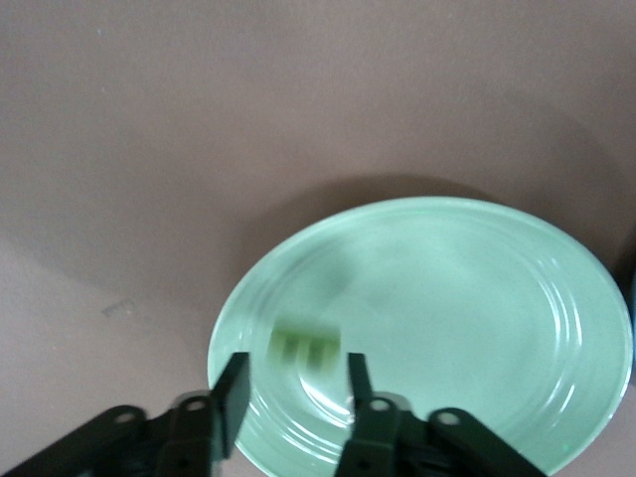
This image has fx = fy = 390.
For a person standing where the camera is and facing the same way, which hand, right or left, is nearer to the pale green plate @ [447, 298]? Right.
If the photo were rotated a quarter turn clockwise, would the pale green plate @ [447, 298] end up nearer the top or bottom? Bottom.
